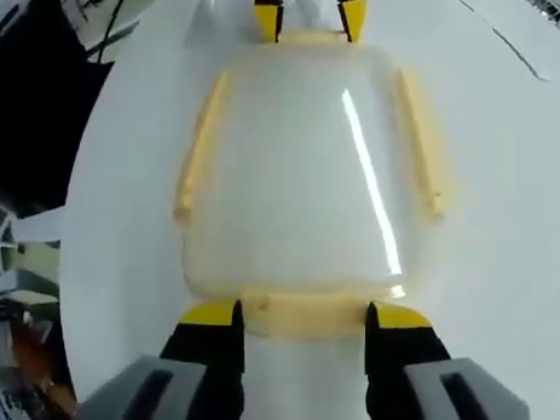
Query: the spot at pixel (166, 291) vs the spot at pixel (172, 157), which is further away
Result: The spot at pixel (172, 157)
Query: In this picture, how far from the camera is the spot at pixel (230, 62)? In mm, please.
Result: 206 mm
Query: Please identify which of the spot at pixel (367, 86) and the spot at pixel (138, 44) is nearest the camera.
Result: The spot at pixel (367, 86)
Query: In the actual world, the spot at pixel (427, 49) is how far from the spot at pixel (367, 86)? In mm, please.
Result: 113 mm
